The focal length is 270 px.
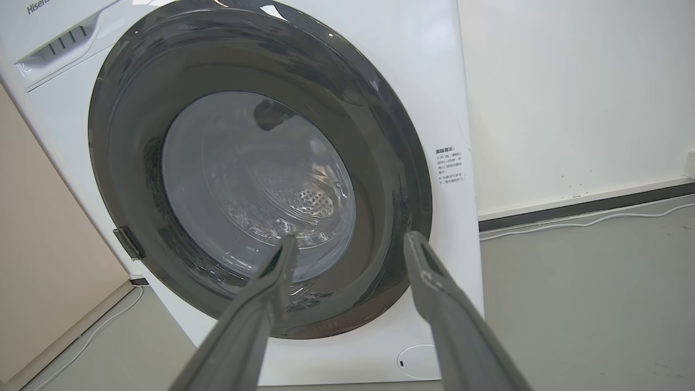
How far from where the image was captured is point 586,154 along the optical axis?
2.454ft

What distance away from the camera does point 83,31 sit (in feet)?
1.040

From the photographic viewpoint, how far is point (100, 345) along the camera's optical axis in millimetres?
986

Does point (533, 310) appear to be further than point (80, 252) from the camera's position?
No

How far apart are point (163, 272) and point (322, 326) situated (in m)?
0.297

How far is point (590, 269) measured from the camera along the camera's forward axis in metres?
0.669

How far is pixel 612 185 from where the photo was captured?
77.5 centimetres

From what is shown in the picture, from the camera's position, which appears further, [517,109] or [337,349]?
[517,109]

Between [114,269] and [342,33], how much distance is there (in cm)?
152.4

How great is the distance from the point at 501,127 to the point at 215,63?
0.756 m

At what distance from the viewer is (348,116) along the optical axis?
0.290m

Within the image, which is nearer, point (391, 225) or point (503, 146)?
point (391, 225)

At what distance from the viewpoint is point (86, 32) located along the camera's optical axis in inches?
12.48

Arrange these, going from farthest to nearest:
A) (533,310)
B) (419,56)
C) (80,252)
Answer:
(80,252), (533,310), (419,56)

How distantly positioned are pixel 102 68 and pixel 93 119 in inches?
3.05

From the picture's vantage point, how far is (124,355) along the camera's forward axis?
0.900 metres

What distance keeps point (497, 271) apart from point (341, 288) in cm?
56.9

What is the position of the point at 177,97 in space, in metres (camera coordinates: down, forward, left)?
(-0.146, 0.320, 0.210)

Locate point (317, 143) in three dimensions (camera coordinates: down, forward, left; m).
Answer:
(-0.096, 0.345, 0.039)

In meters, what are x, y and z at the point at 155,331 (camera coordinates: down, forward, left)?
(0.438, 0.980, 0.730)

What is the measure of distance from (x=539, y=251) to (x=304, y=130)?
2.624ft

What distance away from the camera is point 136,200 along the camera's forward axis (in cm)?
40.6

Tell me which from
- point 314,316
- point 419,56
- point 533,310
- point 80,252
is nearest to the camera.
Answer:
point 419,56
